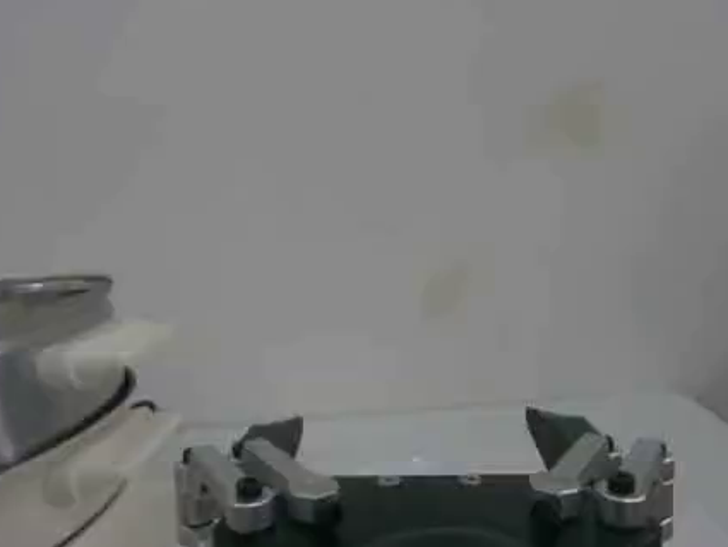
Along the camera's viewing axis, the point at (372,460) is 55 cm out.
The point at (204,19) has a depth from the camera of 60 cm.
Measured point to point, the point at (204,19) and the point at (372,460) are 49 cm apart.
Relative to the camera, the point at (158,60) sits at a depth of 62 cm.
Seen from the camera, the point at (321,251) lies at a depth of 63 cm.
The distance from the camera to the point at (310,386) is 66 cm.
